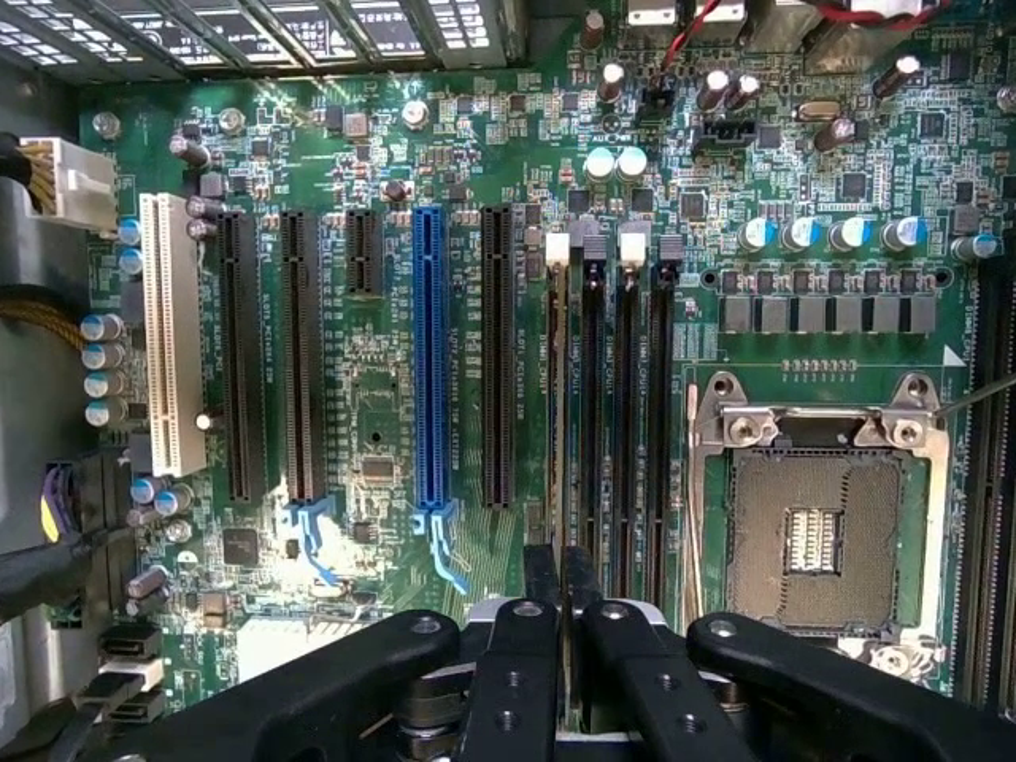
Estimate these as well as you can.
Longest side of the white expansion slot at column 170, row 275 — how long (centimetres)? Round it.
8 cm
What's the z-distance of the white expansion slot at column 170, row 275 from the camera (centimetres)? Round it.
18 cm
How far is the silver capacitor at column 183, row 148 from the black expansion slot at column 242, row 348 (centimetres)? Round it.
6 cm
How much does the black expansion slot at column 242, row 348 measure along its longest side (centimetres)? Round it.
9 cm
